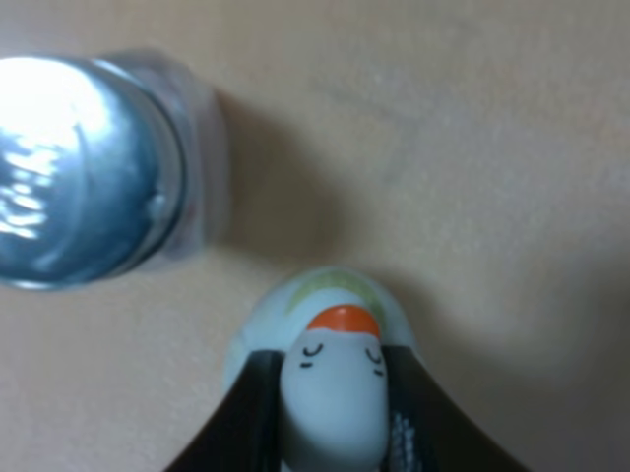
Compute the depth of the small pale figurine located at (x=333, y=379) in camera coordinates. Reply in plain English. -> Approximately 3.8 inches.
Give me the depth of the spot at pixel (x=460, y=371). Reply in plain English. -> About 6.5 inches from the camera.
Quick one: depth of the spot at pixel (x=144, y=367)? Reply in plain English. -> Depth: 6.4 inches.
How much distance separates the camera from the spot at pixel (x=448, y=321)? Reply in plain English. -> Approximately 6.4 inches.
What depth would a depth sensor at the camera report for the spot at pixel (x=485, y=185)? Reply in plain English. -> Its depth is about 6.2 inches.
